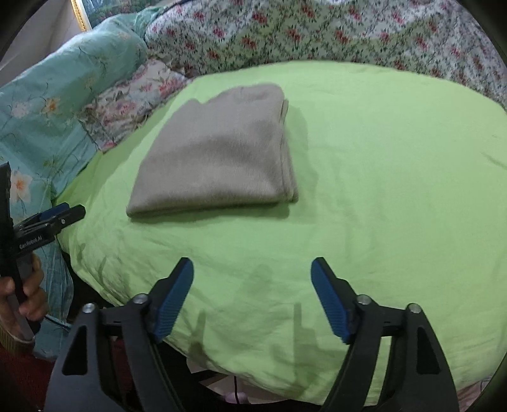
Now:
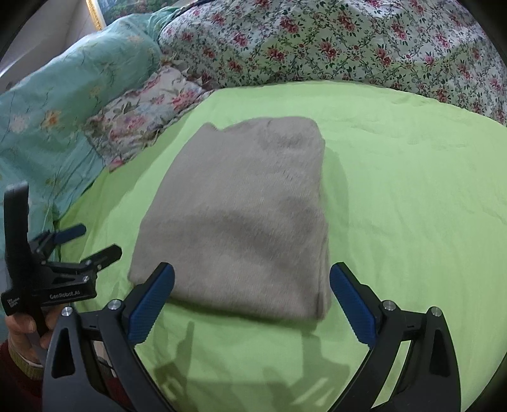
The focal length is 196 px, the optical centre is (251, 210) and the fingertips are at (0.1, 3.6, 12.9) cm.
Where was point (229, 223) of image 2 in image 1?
[212, 143]
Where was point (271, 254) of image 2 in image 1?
[244, 158]
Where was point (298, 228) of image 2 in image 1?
[264, 137]
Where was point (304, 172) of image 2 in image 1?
[267, 110]
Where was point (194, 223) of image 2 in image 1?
[185, 150]
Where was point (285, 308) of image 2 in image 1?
[258, 189]
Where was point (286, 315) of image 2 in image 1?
[259, 195]
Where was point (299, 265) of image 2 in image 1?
[266, 159]
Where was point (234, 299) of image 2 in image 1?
[217, 190]
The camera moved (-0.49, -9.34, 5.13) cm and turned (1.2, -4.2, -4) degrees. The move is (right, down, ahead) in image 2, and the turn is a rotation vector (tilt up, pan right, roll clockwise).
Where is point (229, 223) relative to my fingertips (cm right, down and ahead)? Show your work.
In image 1: (212, 143)
Lens distortion: small
Without the rotation = (212, 143) rotated by (-1.2, 4.2, 4) degrees = (231, 146)
Parallax in y = 146 − 223 = -77 px
Pixels from centre = 146 − 210 = -64 px
Depth = (focal length × move down − pixels from centre × move ahead) ÷ parallax = (196 × (-9.34) − (-64) × 5.13) ÷ (-77) = (-1830.64 − (-328.32)) ÷ (-77) = -1502.32 ÷ (-77) = 19.5 cm
Right of the camera = (x − centre x) × depth ÷ focal length = (229 − 251) × 19.5 ÷ 196 = -2.2 cm
Down from the camera = (y − centre y) × depth ÷ focal length = (223 − 210) × 19.5 ÷ 196 = 1.3 cm
From the fingertips = (right, down, depth) − fingertips = (-2.2, 1.3, 19.5) − (0.1, 3.6, 12.9) = (-2.3, -2.3, 6.6) cm
Between the fingers? no
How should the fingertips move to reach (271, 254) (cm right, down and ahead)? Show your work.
In image 1: (244, 158)
Lens distortion: small
Without the rotation = (244, 158) rotated by (-1.2, 4.2, 4) degrees = (262, 162)
Parallax in y = 162 − 254 = -92 px
Pixels from centre = 162 − 210 = -48 px
Depth = (focal length × move down − pixels from centre × move ahead) ÷ parallax = (196 × (-9.34) − (-48) × 5.13) ÷ (-92) = (-1830.64 − (-246.24)) ÷ (-92) = -1584.4 ÷ (-92) = 17.2 cm
Right of the camera = (x − centre x) × depth ÷ focal length = (271 − 251) × 17.2 ÷ 196 = 1.8 cm
Down from the camera = (y − centre y) × depth ÷ focal length = (254 − 210) × 17.2 ÷ 196 = 3.9 cm
From the fingertips = (right, down, depth) − fingertips = (1.8, 3.9, 17.2) − (0.1, 3.6, 12.9) = (1.7, 0.3, 4.3) cm
Between the fingers? no
